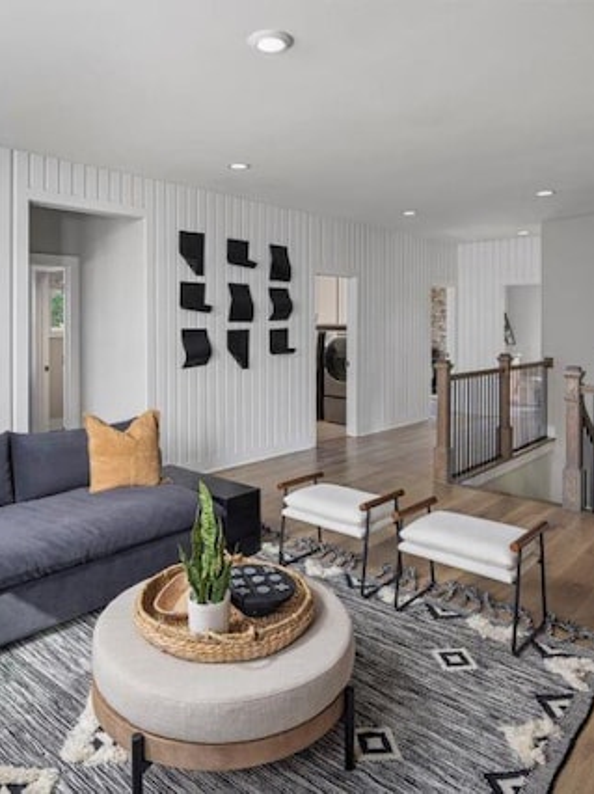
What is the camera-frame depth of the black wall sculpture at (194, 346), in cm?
572.3
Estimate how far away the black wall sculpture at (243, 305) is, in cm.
610.2
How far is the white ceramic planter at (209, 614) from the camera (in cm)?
200.2
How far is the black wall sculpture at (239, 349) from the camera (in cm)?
612.9
